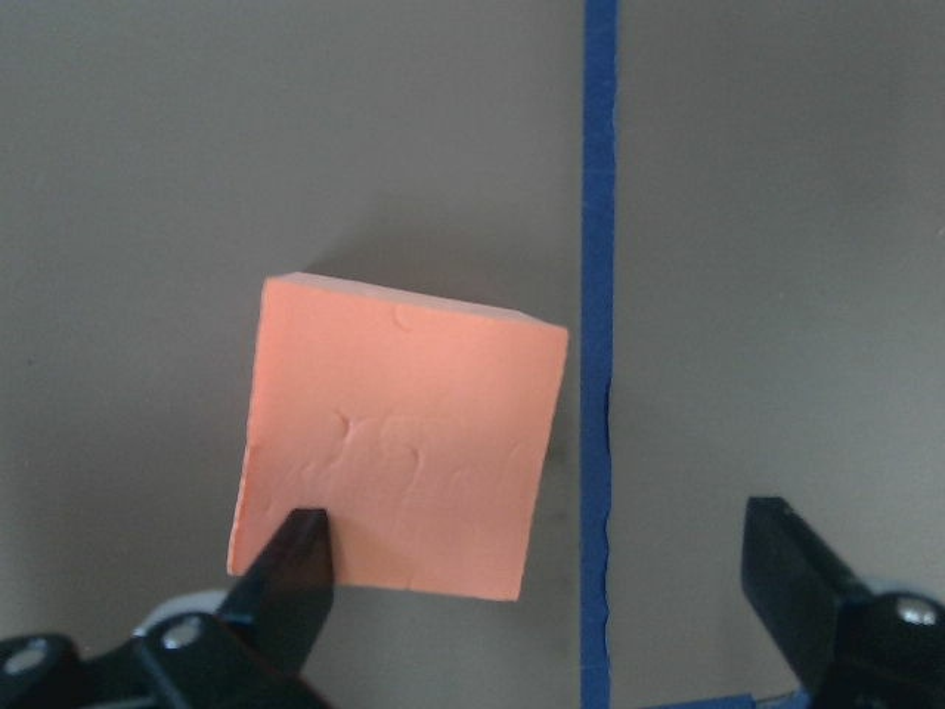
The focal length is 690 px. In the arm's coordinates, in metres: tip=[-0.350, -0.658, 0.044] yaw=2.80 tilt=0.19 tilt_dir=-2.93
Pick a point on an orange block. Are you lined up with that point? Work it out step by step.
Orange block: pixel (402, 406)
Where the gripper would land: (534, 520)
Offset right in the picture ≈ -0.030 m
Offset up in the picture ≈ 0.031 m
Picture right, in the arm's axes = (cos(yaw), sin(yaw)) = (cos(2.80), sin(2.80)) = (-0.942, 0.335)
Picture up, in the arm's axes = (-sin(yaw), cos(yaw)) = (-0.335, -0.942)
Move = offset right × picture right + offset up × picture up = -0.030 × (-0.942, 0.335) + 0.031 × (-0.335, -0.942) = (0.018, -0.039) m
Target = tip + move = (-0.350, -0.658) + (0.018, -0.039) = (-0.332, -0.697) m
Distance to move = √(0.018² + (-0.039)²) = 0.043 m
Lined up (within 0.02 m)? 0.043 ≥ 0.02, so no
